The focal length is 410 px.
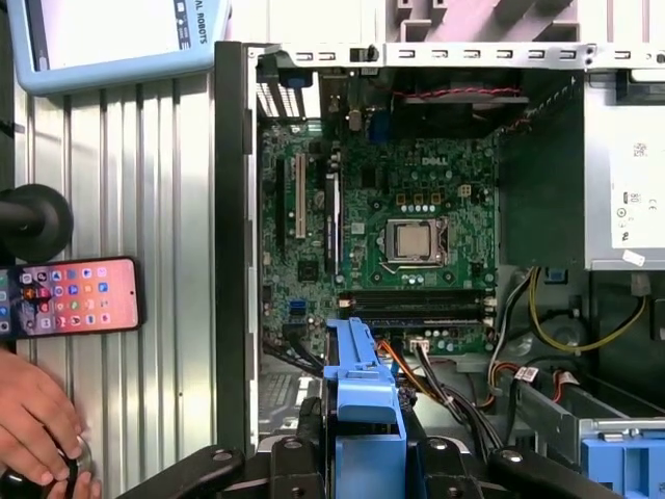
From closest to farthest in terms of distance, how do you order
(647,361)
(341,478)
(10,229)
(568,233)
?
(341,478) < (568,233) < (647,361) < (10,229)

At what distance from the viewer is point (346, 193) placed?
1.403 feet

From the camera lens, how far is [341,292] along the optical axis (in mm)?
411

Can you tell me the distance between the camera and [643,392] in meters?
0.365

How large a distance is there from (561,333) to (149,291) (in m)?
0.446

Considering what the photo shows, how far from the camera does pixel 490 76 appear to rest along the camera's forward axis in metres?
0.282

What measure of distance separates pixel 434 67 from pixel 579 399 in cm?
30.1

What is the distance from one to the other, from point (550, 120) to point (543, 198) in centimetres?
6.4

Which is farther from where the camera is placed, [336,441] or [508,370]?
[508,370]

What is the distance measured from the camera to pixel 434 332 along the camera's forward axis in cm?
41.7

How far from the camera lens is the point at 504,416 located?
386mm

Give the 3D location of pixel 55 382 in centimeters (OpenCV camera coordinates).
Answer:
(-30.2, 13.9, 44.3)

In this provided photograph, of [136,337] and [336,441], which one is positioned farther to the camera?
[136,337]

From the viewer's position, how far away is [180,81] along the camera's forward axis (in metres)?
0.442

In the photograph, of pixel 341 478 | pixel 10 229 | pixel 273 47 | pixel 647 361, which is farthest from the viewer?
pixel 10 229

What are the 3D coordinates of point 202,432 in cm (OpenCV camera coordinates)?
(-14.2, 19.4, 44.4)

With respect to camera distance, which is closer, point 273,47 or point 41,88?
point 273,47

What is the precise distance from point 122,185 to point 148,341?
17.2cm

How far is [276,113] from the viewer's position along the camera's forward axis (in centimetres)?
40.4

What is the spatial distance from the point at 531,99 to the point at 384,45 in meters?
0.148

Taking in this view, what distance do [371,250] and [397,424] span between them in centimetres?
31.1

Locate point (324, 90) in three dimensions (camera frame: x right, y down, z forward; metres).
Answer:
(-0.007, -0.139, 0.349)

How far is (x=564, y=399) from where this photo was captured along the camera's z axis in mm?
369
